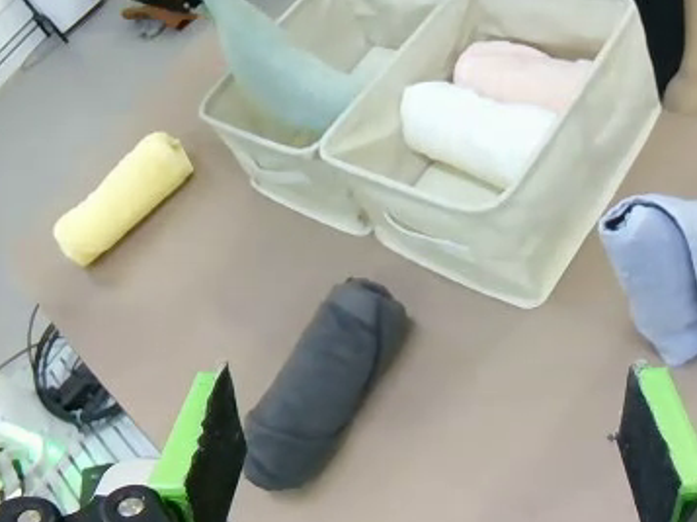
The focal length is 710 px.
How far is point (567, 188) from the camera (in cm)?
61.3
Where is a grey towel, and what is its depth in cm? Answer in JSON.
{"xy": [301, 419], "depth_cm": 58.6}
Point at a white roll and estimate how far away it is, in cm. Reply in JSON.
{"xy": [487, 137], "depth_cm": 66.3}
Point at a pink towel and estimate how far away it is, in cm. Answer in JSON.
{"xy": [514, 73], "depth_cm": 73.6}
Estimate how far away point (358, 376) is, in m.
0.61
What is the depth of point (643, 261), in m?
0.46
